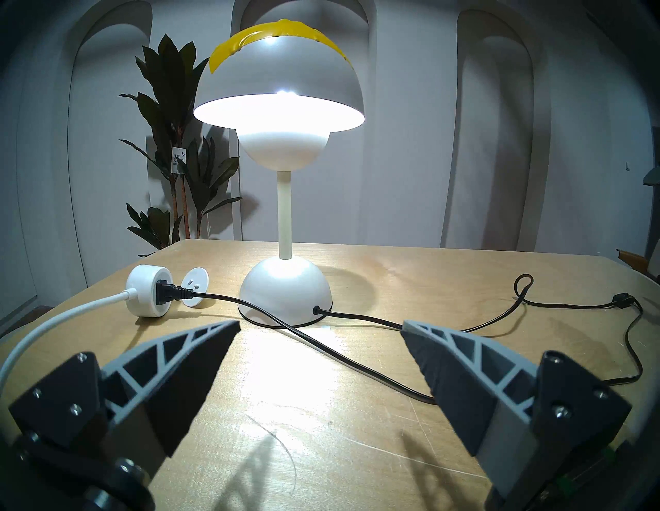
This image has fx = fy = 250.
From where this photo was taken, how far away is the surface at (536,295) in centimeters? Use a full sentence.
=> Along the camera's viewing axis, the surface at (536,295) is 35 cm out.
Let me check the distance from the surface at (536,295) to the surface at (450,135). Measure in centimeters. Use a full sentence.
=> Going straight from the surface at (536,295) to the surface at (450,135) covers 137 cm.
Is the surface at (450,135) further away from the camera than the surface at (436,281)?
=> yes
